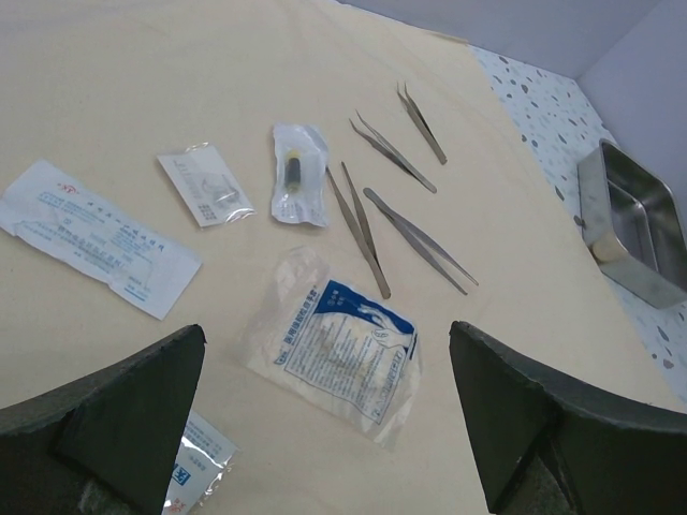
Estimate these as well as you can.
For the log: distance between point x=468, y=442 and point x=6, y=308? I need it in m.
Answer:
0.303 m
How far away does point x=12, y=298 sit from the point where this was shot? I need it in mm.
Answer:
222 mm
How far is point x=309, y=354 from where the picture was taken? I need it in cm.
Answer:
28.1 cm
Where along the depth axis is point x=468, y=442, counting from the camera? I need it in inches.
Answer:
12.1 in
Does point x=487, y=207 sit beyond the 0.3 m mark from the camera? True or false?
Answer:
True
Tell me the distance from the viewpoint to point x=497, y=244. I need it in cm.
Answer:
44.2 cm
